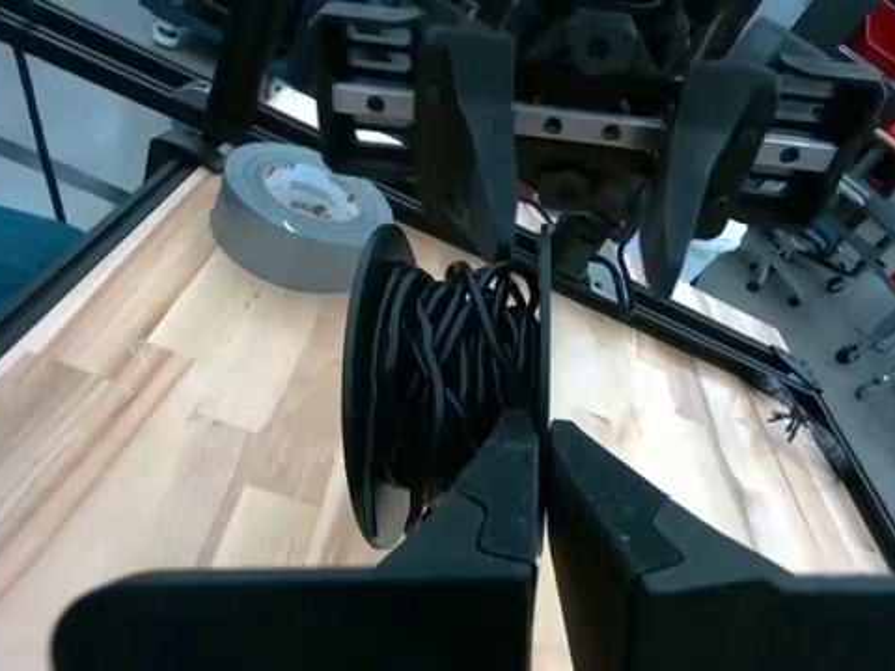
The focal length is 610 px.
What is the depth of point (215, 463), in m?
0.330
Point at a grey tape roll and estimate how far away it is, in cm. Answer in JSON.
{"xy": [297, 213], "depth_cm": 44.7}
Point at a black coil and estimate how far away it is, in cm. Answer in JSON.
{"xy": [457, 325], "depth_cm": 12.5}
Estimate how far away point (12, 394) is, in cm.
30.4
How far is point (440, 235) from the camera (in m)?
0.611
